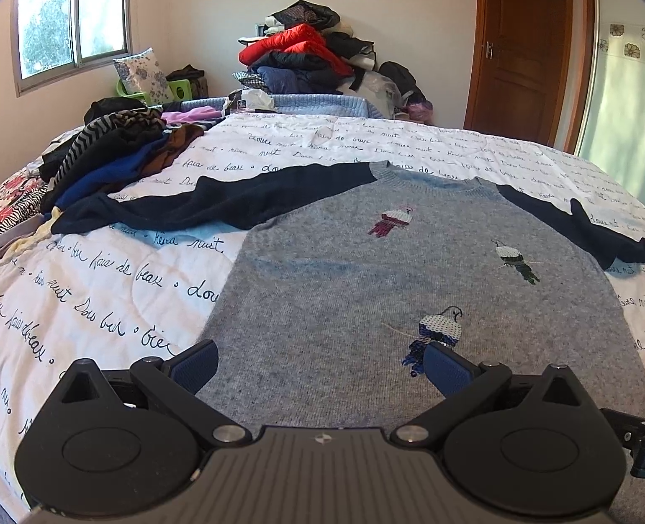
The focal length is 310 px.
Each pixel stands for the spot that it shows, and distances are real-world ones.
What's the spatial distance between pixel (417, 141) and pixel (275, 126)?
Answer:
33 centimeters.
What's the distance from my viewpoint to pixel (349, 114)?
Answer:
100 centimeters.
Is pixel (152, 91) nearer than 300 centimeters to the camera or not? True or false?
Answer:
True.
